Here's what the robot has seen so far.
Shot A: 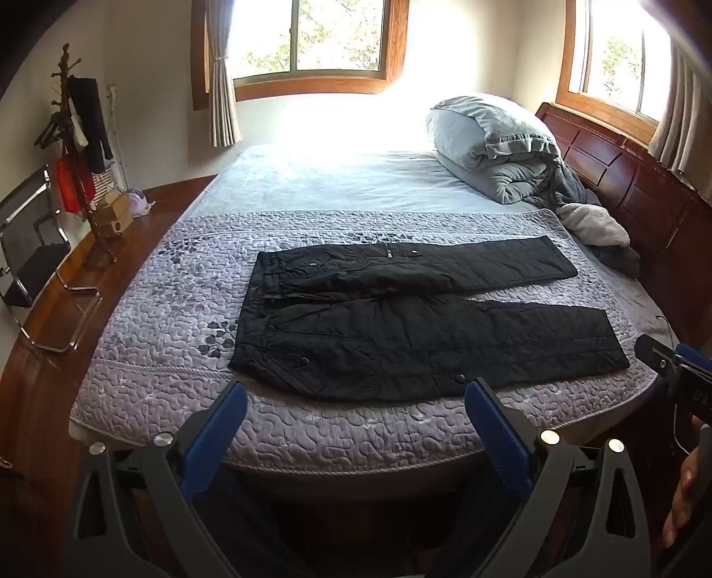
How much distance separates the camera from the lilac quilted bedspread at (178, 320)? 19.3 in
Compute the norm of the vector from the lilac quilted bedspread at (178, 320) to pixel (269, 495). 15.5 in
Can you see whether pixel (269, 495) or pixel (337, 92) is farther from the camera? pixel (337, 92)
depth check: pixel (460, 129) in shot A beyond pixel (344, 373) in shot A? yes
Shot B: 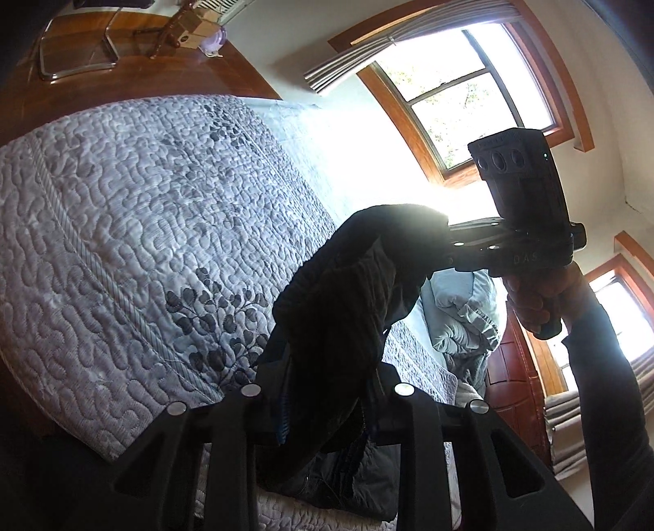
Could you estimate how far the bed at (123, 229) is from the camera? 8.2 in
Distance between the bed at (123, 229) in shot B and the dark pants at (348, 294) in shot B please 10.7 in
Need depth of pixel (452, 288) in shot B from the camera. 46.9 in
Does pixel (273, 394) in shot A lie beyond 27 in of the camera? no
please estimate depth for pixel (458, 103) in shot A 44.4 in
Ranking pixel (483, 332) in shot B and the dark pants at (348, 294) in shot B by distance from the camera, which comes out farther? pixel (483, 332) in shot B
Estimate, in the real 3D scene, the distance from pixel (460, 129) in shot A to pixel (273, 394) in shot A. 53.8 in
